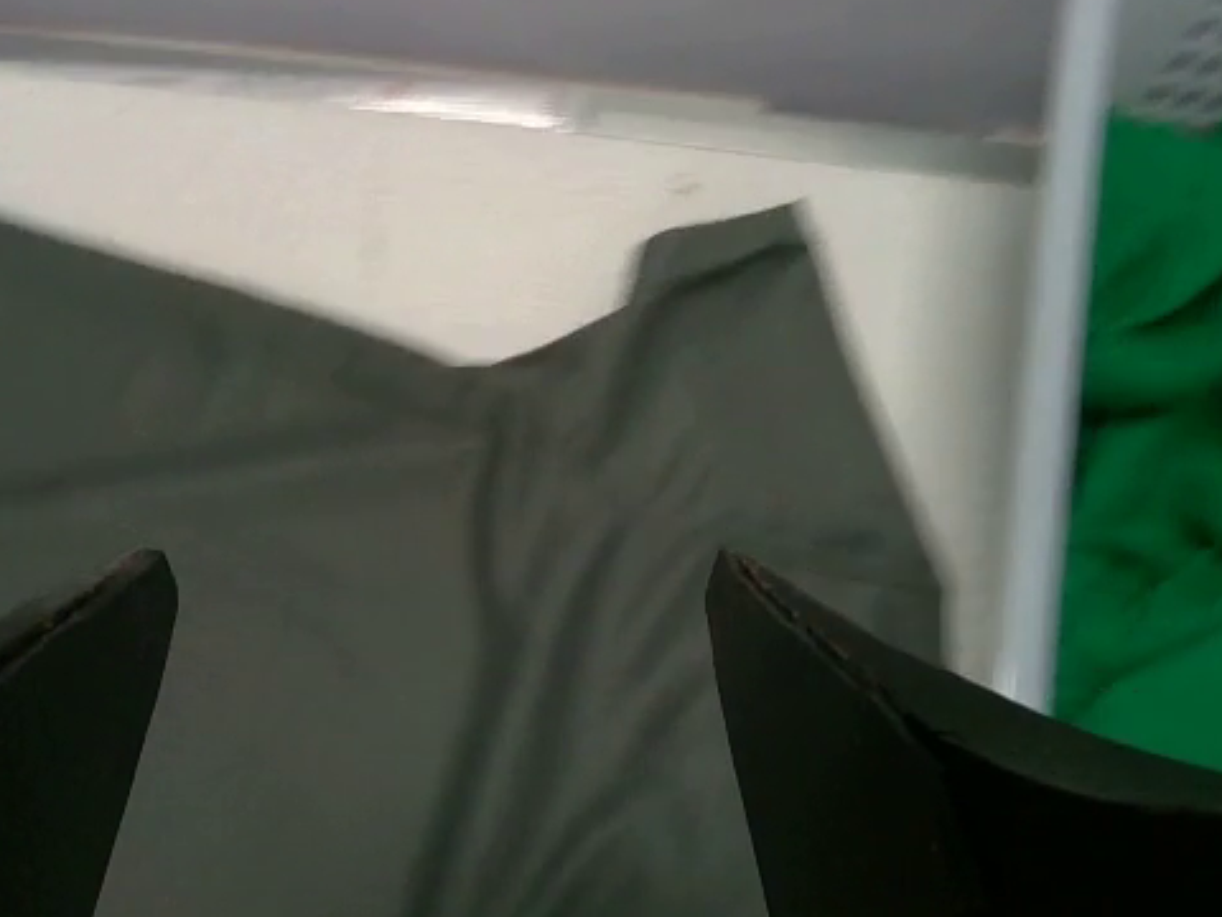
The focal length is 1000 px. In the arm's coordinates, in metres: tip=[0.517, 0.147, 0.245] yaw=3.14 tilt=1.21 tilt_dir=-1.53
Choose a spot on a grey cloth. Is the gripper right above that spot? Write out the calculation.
Grey cloth: pixel (434, 824)
Going straight down, the gripper lands at: (525, 703)
Gap right in the image ≈ -0.033 m
Gap up in the image ≈ -0.043 m
Image right, in the arm's axes = (cos(yaw), sin(yaw)) = (cos(3.14), sin(3.14)) = (-1.000, 0.002)
Image up, in the arm's axes = (-sin(yaw), cos(yaw)) = (-0.002, -1.000)
Move = gap right · image right + gap up · image up = -0.033 · (-1.000, 0.002) + (-0.043) · (-0.002, -1.000) = (0.033, 0.043) m
New position = tip + move = (0.517, 0.147) + (0.033, 0.043) = (0.550, 0.190) m
Length of the move = √(0.033² + 0.043²) = 0.054 m
Lined up (within 0.02 m)? 0.054 ≥ 0.02, so no
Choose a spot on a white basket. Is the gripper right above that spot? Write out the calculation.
White basket: pixel (1179, 3)
Going straight down, the gripper lands at: (525, 703)
Gap right in the image ≈ 0.224 m
Gap up in the image ≈ 0.216 m
Image right, in the arm's axes = (cos(yaw), sin(yaw)) = (cos(3.14), sin(3.14)) = (-1.000, 0.002)
Image up, in the arm's axes = (-sin(yaw), cos(yaw)) = (-0.002, -1.000)
Move = gap right · image right + gap up · image up = 0.224 · (-1.000, 0.002) + 0.216 · (-0.002, -1.000) = (-0.224, -0.216) m
New position = tip + move = (0.517, 0.147) + (-0.224, -0.216) = (0.293, -0.069) m
Length of the move = √((-0.224)² + (-0.216)²) = 0.311 m
Lined up (within 0.02 m)? 0.311 ≥ 0.02, so no
